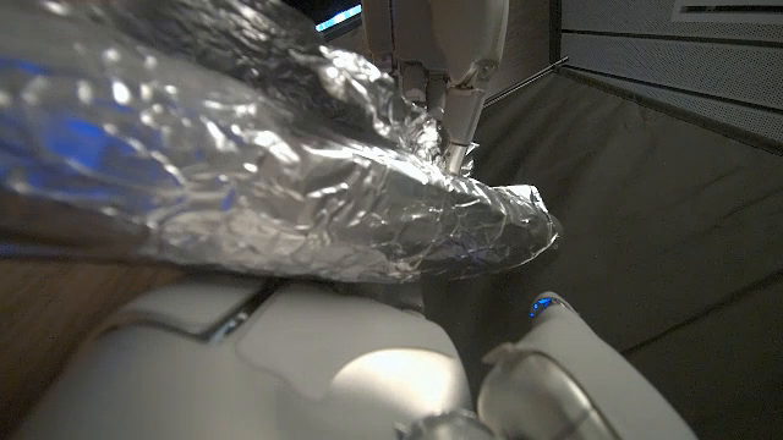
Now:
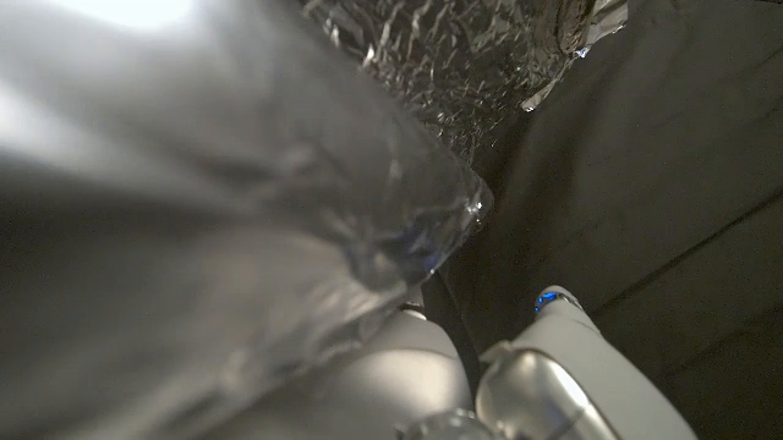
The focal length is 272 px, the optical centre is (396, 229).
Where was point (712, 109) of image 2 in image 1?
[666, 214]
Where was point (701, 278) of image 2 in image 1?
[643, 373]
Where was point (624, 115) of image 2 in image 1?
[592, 201]
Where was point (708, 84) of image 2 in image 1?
[664, 192]
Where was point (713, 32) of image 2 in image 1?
[672, 147]
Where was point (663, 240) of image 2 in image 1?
[614, 328]
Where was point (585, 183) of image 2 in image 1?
[551, 257]
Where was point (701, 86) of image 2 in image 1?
[658, 191]
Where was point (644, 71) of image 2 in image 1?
[613, 166]
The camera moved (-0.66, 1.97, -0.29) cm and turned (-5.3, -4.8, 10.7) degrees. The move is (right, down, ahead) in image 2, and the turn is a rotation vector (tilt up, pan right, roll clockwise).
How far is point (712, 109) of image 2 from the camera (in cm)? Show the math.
In image 1: (666, 214)
Lens distortion: small, but non-square pixels can throw off triangulation
Depth by eye ~ 43.5 cm
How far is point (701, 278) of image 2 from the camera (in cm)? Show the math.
In image 1: (643, 373)
Lens distortion: small, but non-square pixels can throw off triangulation
Depth by eye ~ 33.6 cm
